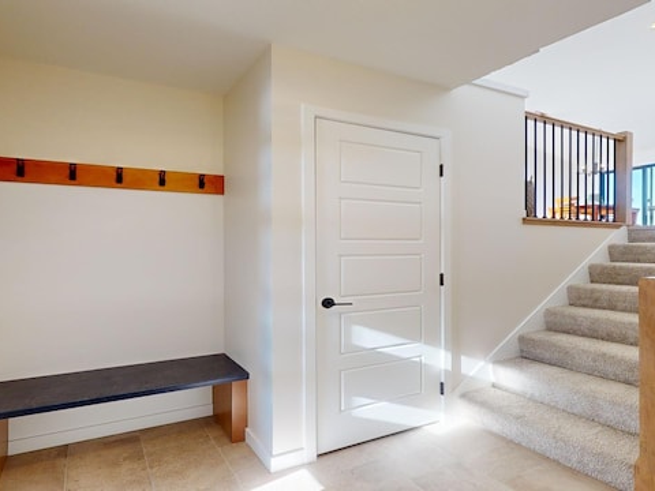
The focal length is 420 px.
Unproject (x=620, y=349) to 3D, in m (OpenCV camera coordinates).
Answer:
(2.07, 0.74, 2.94)

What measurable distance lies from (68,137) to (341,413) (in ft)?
8.39

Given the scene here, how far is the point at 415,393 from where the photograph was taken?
2993 mm

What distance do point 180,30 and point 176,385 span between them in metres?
2.07

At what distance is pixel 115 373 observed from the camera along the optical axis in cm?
286

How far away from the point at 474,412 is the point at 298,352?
1479 millimetres

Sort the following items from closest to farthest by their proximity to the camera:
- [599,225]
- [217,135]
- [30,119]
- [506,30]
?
[506,30] → [30,119] → [217,135] → [599,225]

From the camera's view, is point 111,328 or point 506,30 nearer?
point 506,30

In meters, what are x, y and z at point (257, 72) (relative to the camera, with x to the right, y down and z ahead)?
(-0.44, -1.09, 2.71)

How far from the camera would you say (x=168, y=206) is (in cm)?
315

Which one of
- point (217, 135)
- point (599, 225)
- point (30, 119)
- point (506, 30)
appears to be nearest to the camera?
point (506, 30)

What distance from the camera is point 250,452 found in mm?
2719

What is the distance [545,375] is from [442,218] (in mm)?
1356

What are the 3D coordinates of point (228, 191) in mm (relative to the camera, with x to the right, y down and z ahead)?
(-738, -404, 3210)

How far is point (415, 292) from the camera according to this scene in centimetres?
300

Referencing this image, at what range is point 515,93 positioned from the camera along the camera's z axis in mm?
3505

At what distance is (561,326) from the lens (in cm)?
355

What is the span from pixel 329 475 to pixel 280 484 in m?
0.28

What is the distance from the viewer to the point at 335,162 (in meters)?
2.68

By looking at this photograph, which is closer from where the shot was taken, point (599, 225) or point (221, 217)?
point (221, 217)

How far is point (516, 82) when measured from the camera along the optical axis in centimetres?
541

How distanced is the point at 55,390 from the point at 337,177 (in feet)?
6.91

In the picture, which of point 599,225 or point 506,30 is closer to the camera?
point 506,30
